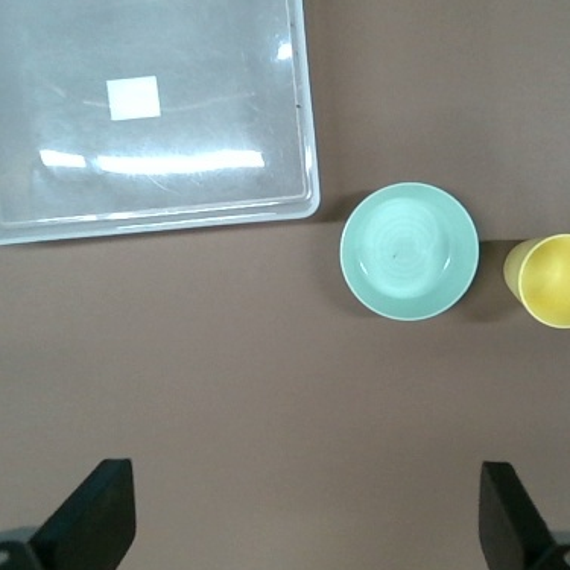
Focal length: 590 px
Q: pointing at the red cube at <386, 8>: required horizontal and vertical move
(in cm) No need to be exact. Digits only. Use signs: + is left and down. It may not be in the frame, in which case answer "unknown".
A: unknown
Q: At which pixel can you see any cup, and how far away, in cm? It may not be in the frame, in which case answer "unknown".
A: <564, 280>, 53 cm
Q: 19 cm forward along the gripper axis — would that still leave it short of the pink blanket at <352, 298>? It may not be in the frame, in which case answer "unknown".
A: unknown
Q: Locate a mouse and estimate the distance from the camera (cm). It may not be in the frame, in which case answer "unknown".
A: unknown
